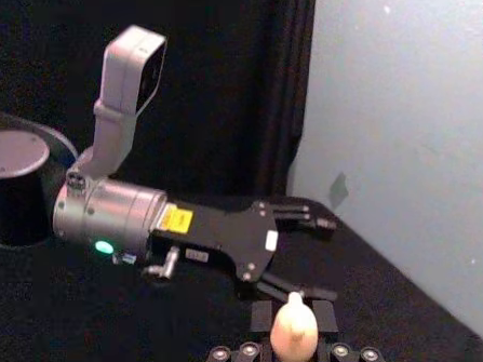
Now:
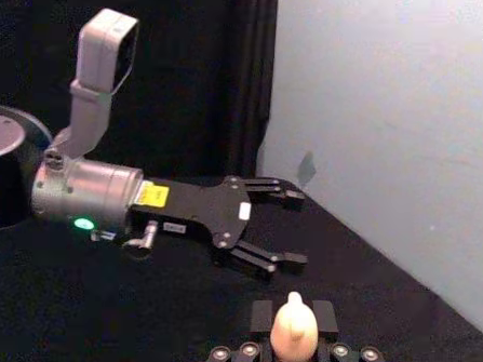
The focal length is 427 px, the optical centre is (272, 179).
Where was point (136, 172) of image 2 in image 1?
[160, 194]
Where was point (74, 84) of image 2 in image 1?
[97, 105]
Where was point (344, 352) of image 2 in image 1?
on the gripper
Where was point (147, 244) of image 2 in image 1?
[167, 273]
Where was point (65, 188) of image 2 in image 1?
[86, 210]
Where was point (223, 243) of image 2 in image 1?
[247, 275]
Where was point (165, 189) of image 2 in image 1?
[189, 214]
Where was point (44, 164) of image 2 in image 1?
[66, 185]
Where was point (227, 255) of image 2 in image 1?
[251, 288]
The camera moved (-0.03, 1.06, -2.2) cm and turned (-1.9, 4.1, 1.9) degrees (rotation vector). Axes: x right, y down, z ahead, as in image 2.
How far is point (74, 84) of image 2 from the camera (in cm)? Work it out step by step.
In image 1: (97, 105)
Lens distortion: small
With the camera's turn undone = (97, 105) rotated by (1.9, -4.1, -1.9) degrees = (56, 94)
Disparity in x = 56 - 74 = -18 px
Pixels from centre = 56 - 272 = -216 px
Depth = (focal length * move right - pixels from centre * move ahead) / disparity = (427 * (-0.03) - (-216) * (-2.2)) / (-18) = (-12.81 - 475.2) / (-18) = -488.01 / (-18) = 27.1 cm
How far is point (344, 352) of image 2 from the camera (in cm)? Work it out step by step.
In image 1: it moves with the camera, so can't triangulate
Depth ~ 13.5 cm
